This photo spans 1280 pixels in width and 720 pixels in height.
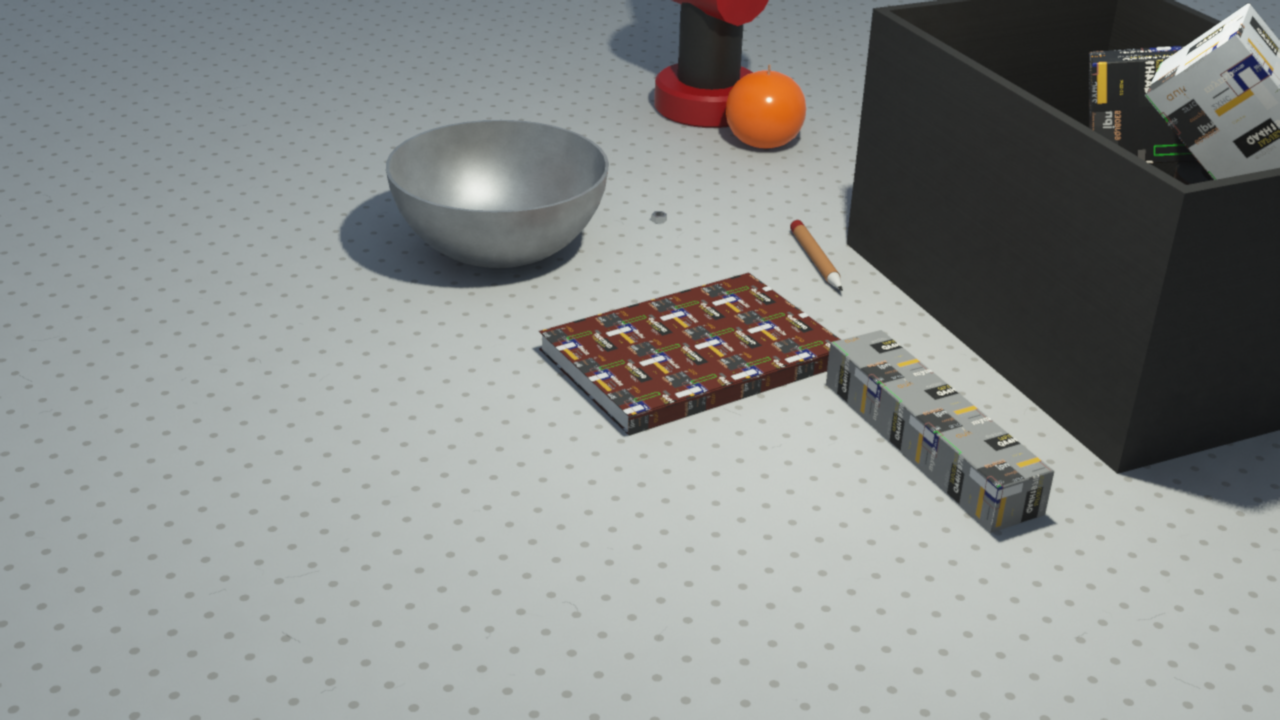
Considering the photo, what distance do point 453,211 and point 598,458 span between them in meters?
0.274

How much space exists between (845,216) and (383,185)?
1.449ft

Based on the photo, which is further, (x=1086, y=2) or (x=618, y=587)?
(x=1086, y=2)

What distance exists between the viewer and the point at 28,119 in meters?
1.549

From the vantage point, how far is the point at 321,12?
1.856m

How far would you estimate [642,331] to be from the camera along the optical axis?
46.61 inches

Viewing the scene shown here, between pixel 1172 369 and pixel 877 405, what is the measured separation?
205mm

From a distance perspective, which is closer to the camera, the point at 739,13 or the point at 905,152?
the point at 905,152

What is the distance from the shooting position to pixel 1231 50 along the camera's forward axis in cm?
101.7

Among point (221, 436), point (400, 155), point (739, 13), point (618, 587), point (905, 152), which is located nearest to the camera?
point (618, 587)

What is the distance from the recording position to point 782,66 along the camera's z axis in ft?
5.710

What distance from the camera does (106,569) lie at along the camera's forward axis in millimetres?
948

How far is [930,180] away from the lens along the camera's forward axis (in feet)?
3.985

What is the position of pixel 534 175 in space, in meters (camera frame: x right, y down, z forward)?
(-0.097, -0.170, 1.383)

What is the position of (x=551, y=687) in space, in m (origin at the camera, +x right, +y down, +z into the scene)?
(-0.051, 0.190, 0.870)

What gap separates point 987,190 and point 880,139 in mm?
153

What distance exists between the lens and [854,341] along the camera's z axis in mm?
1138
